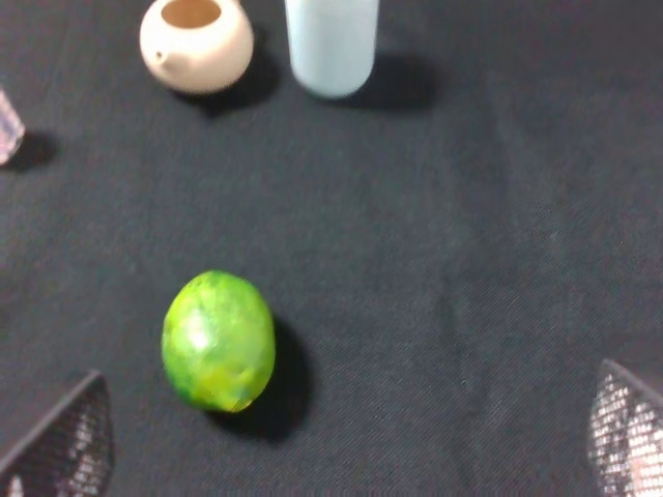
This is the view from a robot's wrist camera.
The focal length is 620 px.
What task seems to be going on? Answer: The gripper seems to be reaching down to pick up the green fruit.
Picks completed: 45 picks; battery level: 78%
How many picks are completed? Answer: 45 picks have been completed.
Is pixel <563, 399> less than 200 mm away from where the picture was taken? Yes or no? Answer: No
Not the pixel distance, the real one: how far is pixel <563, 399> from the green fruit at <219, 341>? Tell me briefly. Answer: Measured in 3D, the distance from pixel <563, 399> to the green fruit at <219, 341> is 204 mm.
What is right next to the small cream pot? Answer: A pale blue cylindrical object
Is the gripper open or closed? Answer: Open
